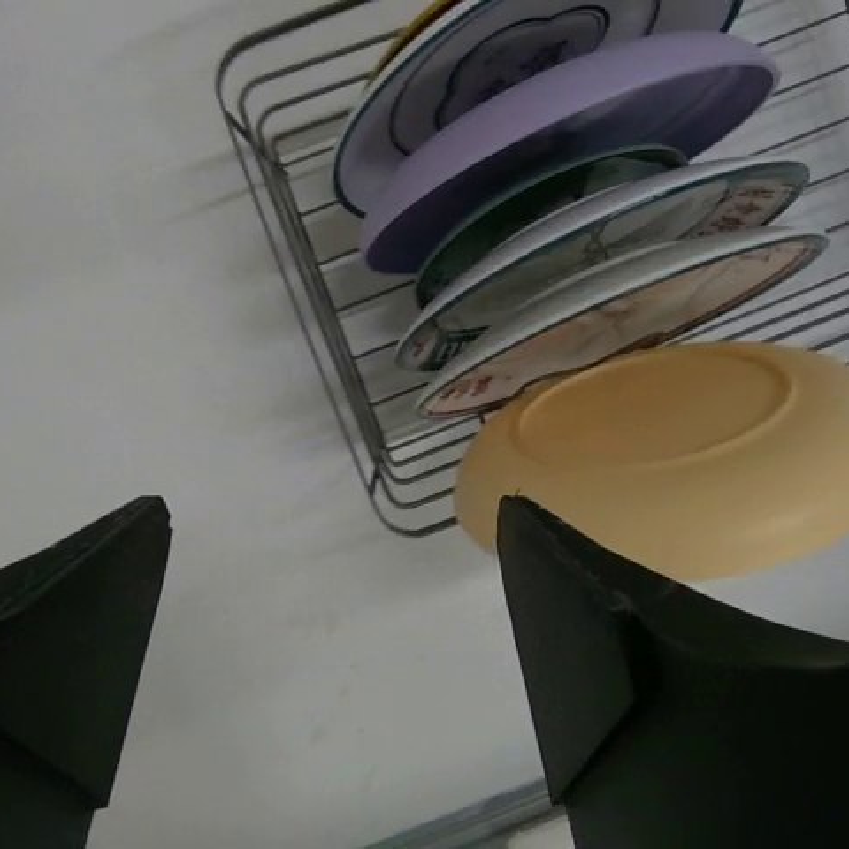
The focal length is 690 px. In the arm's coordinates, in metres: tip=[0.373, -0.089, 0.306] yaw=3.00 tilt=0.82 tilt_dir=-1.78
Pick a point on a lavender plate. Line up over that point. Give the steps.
Lavender plate: at (678, 89)
Going straight down, the gripper lands at: (315, 428)
Error right in the image: about 0.133 m
Error up in the image: about 0.134 m
Image right, in the arm's axes = (cos(yaw), sin(yaw)) = (cos(3.00), sin(3.00)) = (-0.990, 0.141)
Image up, in the arm's axes = (-sin(yaw), cos(yaw)) = (-0.141, -0.990)
Move = error right * image right + error up * image up = 0.133 * (-0.990, 0.141) + 0.134 * (-0.141, -0.990) = (-0.151, -0.114) m
New position = tip + move = (0.373, -0.089) + (-0.151, -0.114) = (0.222, -0.203) m
Length of the move = sqrt((-0.151)^2 + (-0.114)^2) = 0.189 m
Already lined up (within 0.02 m)? 0.189 >= 0.02, so no
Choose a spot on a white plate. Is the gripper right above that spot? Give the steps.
White plate: at (627, 322)
Going straight down, the gripper lands at: (315, 428)
Error right in the image: about 0.152 m
Error up in the image: about 0.056 m
Image right, in the arm's axes = (cos(yaw), sin(yaw)) = (cos(3.00), sin(3.00)) = (-0.990, 0.141)
Image up, in the arm's axes = (-sin(yaw), cos(yaw)) = (-0.141, -0.990)
Move = error right * image right + error up * image up = 0.152 * (-0.990, 0.141) + 0.056 * (-0.141, -0.990) = (-0.158, -0.034) m
New position = tip + move = (0.373, -0.089) + (-0.158, -0.034) = (0.215, -0.123) m
Length of the move = sqrt((-0.158)^2 + (-0.034)^2) = 0.162 m
Lined up (within 0.02 m)? 0.162 >= 0.02, so no
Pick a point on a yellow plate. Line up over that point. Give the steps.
Yellow plate: at (726, 458)
Going straight down, the gripper lands at: (315, 428)
Error right in the image: about 0.156 m
Error up in the image: about -0.003 m
Image right, in the arm's axes = (cos(yaw), sin(yaw)) = (cos(3.00), sin(3.00)) = (-0.990, 0.141)
Image up, in the arm's axes = (-sin(yaw), cos(yaw)) = (-0.141, -0.990)
Move = error right * image right + error up * image up = 0.156 * (-0.990, 0.141) + (-0.003) * (-0.141, -0.990) = (-0.154, 0.025) m
New position = tip + move = (0.373, -0.089) + (-0.154, 0.025) = (0.219, -0.064) m
Length of the move = sqrt((-0.154)^2 + 0.025^2) = 0.156 m
Already lined up (within 0.02 m)? 0.156 >= 0.02, so no
